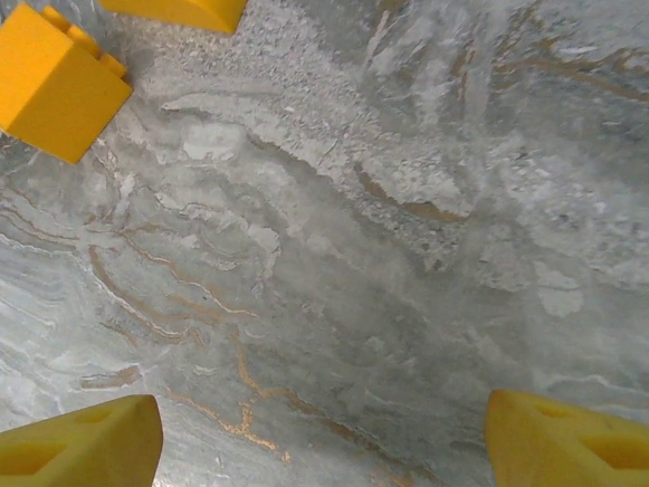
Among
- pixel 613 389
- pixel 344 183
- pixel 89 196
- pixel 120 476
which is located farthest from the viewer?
pixel 89 196

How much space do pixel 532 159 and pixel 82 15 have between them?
0.191 meters

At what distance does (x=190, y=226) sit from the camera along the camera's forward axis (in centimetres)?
15.6

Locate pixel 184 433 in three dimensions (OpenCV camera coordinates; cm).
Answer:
(-4.6, 6.3, 14.2)

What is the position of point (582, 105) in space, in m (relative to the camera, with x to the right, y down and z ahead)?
(0.079, -0.042, 0.134)

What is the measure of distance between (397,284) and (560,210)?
0.053 meters

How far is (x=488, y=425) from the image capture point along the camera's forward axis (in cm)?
9.3

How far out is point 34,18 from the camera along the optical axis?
5.83 inches

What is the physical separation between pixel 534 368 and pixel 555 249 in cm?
3.5

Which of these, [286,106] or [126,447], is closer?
[126,447]

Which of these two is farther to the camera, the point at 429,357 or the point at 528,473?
the point at 429,357

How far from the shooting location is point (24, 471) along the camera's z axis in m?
0.071

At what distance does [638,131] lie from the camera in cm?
12.9

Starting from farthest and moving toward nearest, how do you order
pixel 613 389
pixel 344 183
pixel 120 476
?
pixel 344 183
pixel 613 389
pixel 120 476

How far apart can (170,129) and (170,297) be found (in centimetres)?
6.4

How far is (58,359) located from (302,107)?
128 mm

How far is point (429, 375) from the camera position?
0.129 m

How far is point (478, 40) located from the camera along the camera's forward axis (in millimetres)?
145

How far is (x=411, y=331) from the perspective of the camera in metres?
0.132

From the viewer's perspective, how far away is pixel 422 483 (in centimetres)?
12.4

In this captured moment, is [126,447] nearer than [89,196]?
Yes

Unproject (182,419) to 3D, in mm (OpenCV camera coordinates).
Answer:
(-47, 59, 143)

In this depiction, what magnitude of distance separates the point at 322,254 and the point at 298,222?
0.014m
